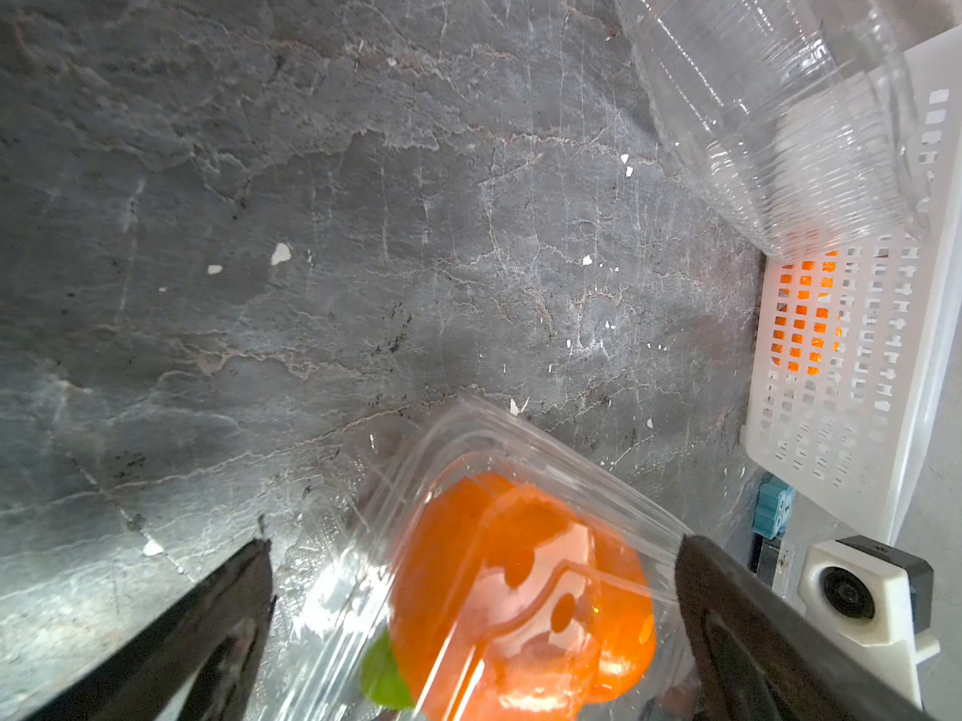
Query: State the lateral offset of the white perforated basket located at 860,308 with respect to the gripper tips. Answer in a sentence.
Result: Measured sideways from the fingers, the position of the white perforated basket located at 860,308 is 258 millimeters right.
Query: How far must I push the gripper forward so the fingertips line up with the white perforated basket located at 860,308? Answer in a sentence.
Result: Measured along the approach axis, the fingertips are short of the white perforated basket located at 860,308 by 195 millimeters.
